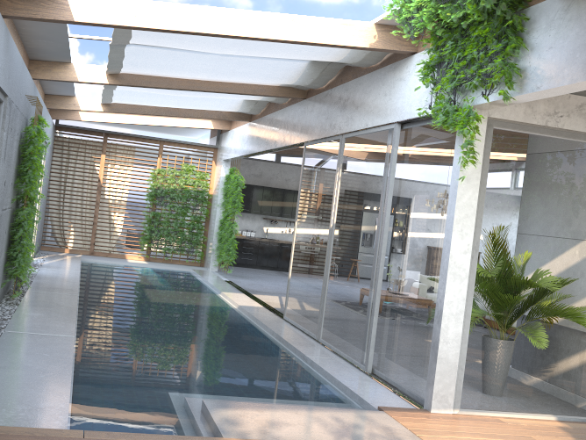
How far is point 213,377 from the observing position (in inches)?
300

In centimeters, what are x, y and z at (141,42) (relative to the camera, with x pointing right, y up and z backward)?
(-171, 201, -872)

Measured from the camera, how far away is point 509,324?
7.16m

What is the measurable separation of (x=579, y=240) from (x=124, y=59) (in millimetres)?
6106

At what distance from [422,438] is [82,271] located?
1107 centimetres

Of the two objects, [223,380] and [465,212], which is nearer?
[465,212]

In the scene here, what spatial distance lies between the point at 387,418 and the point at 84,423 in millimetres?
2486

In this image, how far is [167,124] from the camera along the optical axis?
18231mm

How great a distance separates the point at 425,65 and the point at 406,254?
192cm

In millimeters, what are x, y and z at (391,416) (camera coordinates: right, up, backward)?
(827, -1650, -6602)

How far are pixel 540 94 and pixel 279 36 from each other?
2.85 m

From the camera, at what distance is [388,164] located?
8.58m

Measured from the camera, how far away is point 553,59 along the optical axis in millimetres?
5691

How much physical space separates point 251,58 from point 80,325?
406 cm

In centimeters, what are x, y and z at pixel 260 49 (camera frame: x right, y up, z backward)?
(-37, 193, -877)

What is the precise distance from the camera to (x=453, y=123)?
6.80 metres

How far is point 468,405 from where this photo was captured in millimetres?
7079

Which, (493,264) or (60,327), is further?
(60,327)

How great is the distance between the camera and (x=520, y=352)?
7197 mm

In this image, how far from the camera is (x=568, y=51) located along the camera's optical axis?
551cm

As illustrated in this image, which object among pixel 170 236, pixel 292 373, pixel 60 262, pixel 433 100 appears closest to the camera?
pixel 433 100

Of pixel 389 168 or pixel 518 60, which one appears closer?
pixel 518 60

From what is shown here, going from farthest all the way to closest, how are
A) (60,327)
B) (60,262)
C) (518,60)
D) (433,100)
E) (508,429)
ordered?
(60,262), (60,327), (433,100), (508,429), (518,60)
